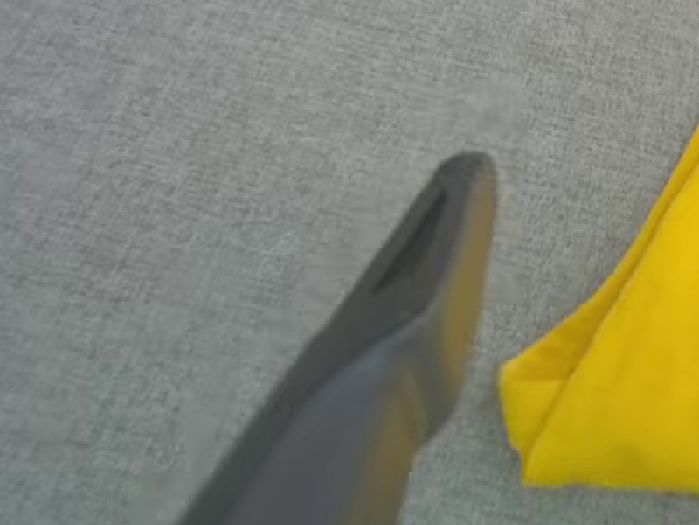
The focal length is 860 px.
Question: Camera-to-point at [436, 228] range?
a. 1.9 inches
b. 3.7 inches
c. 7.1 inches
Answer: b

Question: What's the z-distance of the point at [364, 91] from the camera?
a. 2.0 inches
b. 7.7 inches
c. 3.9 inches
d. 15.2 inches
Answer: b

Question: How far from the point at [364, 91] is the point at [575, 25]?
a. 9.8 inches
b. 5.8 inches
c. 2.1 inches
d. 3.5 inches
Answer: c

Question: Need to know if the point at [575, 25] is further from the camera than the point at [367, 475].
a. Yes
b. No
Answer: a

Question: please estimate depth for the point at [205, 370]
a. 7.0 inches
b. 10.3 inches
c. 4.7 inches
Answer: a

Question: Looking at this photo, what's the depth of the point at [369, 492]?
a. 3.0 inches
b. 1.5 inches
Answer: a

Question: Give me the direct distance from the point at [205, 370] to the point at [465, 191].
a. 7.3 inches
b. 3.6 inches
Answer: b

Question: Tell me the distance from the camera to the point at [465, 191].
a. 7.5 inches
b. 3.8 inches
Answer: b

